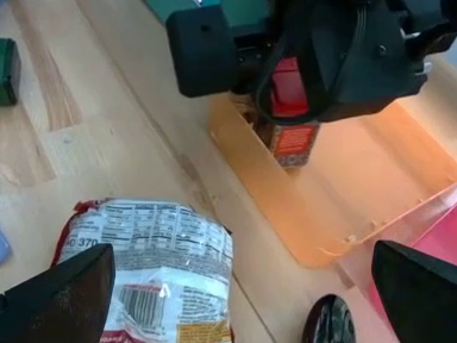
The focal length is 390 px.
Is 0.14 m more than the distance from the fingertips to the orange tray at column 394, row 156? (Y/N)
N.
